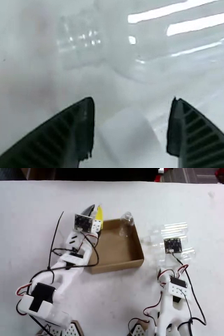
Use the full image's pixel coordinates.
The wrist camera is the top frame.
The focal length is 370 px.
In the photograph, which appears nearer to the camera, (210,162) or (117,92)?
(210,162)

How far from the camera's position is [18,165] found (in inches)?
3.94

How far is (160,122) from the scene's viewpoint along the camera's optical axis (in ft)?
0.520

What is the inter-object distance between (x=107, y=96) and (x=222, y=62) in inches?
2.15

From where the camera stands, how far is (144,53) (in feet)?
0.525

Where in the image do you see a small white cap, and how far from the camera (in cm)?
[127, 135], 15.6 cm

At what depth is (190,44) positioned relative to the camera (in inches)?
6.47

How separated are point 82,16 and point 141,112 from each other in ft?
0.155

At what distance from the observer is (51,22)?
15.5cm

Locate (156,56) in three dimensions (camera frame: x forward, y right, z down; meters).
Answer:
(0.161, 0.019, -0.012)

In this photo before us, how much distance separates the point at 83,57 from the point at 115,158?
0.043 m

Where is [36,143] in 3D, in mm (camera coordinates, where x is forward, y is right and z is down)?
(110, -22, 17)

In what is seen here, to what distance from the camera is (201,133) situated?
11.7 cm

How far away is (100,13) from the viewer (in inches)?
6.25

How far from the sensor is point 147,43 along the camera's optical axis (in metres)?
0.161

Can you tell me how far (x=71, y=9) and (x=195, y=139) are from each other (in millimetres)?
77

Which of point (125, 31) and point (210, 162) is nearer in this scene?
point (210, 162)

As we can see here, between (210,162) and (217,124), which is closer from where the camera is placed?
(210,162)
